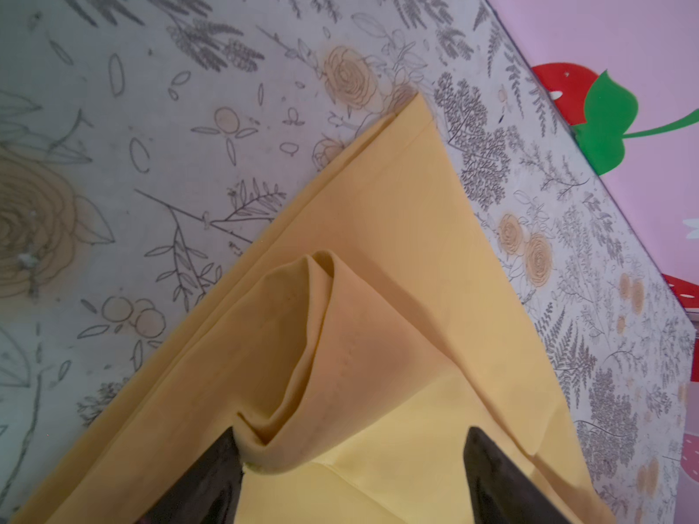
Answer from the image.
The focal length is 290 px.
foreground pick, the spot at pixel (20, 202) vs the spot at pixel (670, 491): The spot at pixel (20, 202).
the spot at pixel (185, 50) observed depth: 4.3 in.
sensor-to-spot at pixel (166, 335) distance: 4.1 in.
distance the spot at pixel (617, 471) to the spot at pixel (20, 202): 18.6 in.
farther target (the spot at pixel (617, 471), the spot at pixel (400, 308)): The spot at pixel (617, 471).
